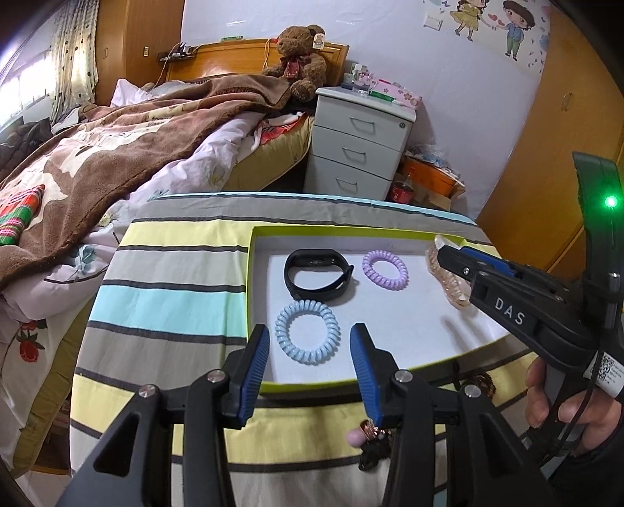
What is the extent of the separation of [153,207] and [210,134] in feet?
1.32

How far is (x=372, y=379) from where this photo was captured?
0.08 m

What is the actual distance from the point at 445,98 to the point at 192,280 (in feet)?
4.54

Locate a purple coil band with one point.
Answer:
(384, 269)

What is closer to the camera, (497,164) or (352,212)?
(352,212)

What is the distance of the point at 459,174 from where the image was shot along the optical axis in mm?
1109

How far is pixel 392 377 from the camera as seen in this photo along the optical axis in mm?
76

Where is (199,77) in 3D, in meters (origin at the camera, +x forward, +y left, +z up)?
(1.178, 0.780, 1.375)

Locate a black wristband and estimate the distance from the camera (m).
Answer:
(318, 273), 0.237 m

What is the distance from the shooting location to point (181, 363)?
0.16 meters

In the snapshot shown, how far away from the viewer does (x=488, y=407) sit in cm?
5.3

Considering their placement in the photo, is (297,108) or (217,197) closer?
(217,197)

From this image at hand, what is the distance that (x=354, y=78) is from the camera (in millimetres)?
836

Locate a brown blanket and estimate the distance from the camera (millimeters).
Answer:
[116,155], 421 millimeters

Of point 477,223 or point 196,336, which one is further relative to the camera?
point 477,223

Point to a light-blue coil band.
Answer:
(307, 332)

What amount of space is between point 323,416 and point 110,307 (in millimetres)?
216

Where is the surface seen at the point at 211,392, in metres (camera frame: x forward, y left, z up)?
(0.068, 0.032, -0.041)

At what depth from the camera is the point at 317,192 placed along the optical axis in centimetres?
108.0

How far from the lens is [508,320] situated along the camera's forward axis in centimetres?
8.3

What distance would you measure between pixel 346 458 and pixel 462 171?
1459mm
